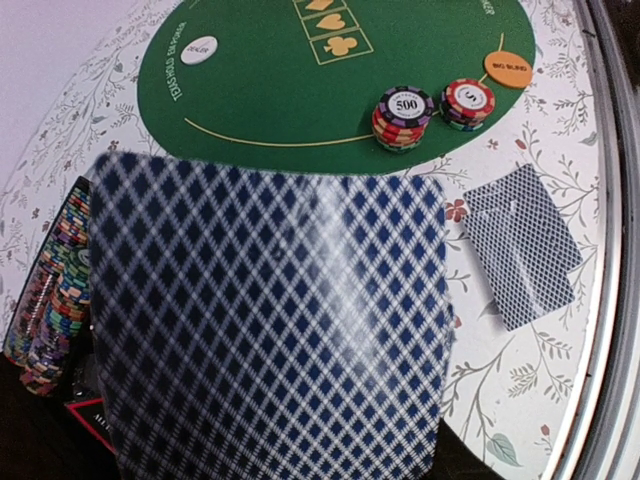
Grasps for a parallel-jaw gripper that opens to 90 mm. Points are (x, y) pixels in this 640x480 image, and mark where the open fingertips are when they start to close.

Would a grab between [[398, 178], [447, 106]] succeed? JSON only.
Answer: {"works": false, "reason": "slips"}

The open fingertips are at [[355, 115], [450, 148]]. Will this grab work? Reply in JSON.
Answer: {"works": true}

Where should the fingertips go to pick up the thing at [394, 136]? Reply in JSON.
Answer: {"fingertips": [[361, 126], [443, 131]]}

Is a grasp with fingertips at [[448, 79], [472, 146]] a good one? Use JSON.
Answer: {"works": true}

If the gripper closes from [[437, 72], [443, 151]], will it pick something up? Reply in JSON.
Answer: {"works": false, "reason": "slips"}

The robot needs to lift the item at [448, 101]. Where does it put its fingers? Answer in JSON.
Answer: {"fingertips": [[428, 98], [502, 122]]}

